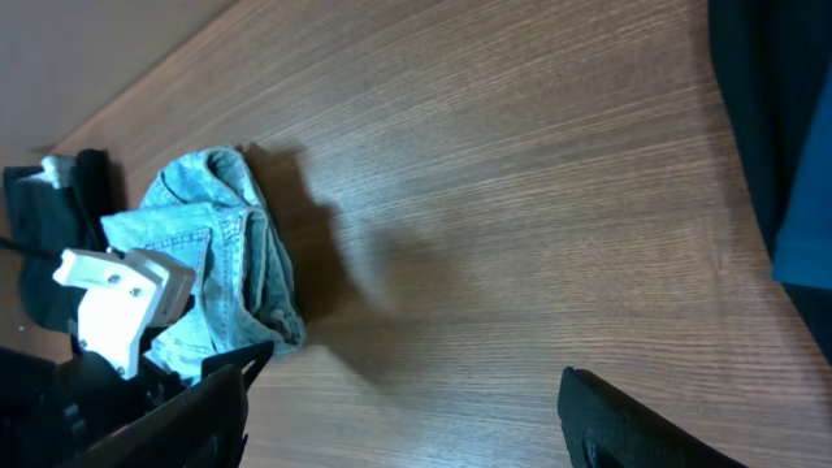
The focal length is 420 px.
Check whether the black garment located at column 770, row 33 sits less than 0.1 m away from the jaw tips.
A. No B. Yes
A
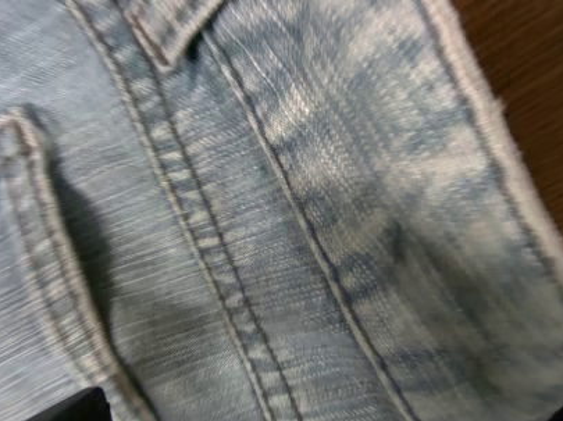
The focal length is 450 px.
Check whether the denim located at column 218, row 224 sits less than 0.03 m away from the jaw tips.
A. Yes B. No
B
